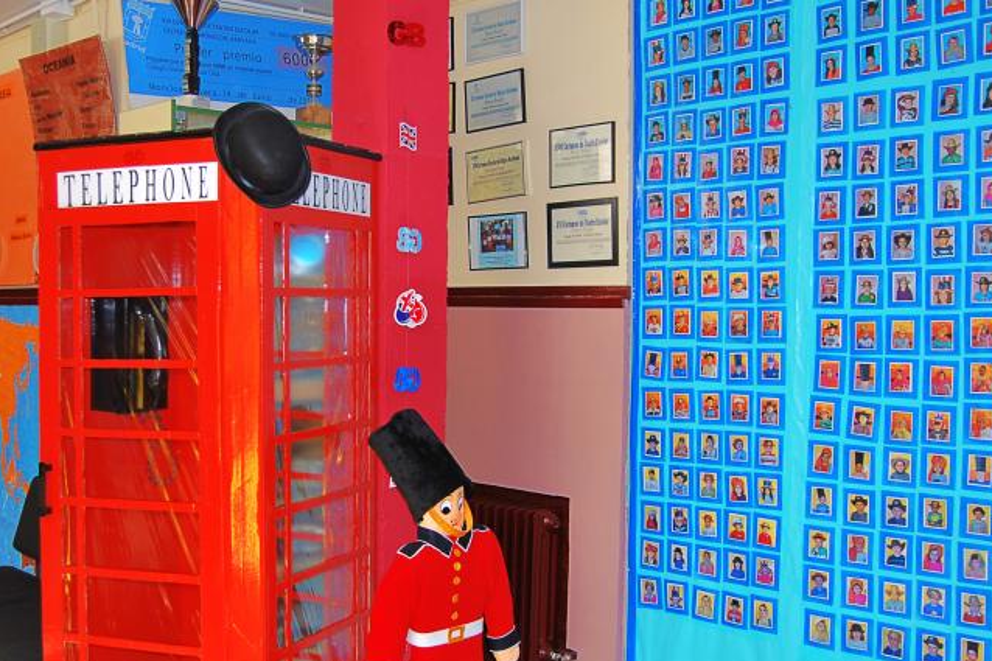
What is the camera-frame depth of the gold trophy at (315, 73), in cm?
398.8
